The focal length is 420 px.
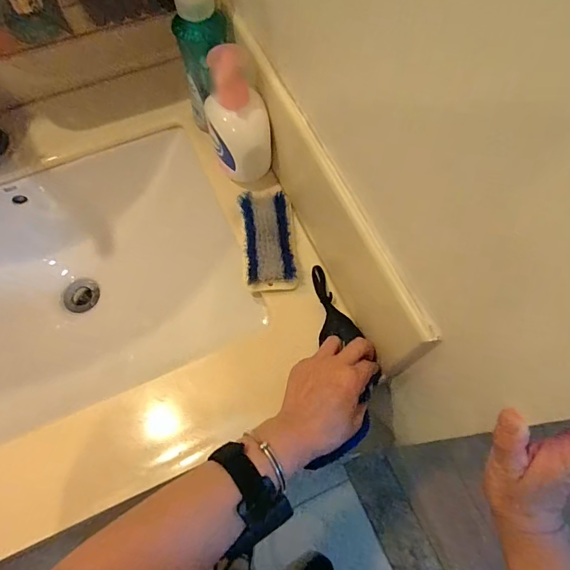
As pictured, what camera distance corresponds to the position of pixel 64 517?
0.438 metres

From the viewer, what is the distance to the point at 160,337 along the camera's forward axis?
76.3 cm

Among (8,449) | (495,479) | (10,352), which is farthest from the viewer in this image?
(10,352)

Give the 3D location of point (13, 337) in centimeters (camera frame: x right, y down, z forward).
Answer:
(-46.3, 9.0, 71.3)

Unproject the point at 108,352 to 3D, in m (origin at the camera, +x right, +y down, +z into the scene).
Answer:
(-0.325, 0.124, 0.770)

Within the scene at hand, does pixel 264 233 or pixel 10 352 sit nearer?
pixel 264 233

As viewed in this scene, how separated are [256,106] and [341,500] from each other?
3.660ft

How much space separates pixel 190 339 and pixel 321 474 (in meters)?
0.710

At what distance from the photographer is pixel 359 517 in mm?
1195

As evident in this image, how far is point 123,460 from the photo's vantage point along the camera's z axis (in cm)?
45.1

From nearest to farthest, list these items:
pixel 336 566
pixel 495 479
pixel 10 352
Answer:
pixel 495 479 → pixel 10 352 → pixel 336 566

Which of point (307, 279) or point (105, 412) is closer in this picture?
point (105, 412)

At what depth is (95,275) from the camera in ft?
2.513

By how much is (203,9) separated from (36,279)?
51.7cm

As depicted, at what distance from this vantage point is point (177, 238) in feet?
2.485

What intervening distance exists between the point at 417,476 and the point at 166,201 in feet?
3.323

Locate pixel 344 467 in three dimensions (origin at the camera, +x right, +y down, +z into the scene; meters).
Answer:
(0.176, 0.535, 1.230)

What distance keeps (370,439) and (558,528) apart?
981mm

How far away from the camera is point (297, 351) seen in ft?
1.676

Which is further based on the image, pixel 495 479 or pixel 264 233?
pixel 264 233

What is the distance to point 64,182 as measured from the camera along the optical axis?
672 mm

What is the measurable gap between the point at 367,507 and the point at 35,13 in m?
1.297

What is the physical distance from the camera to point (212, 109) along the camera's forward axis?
0.505 m
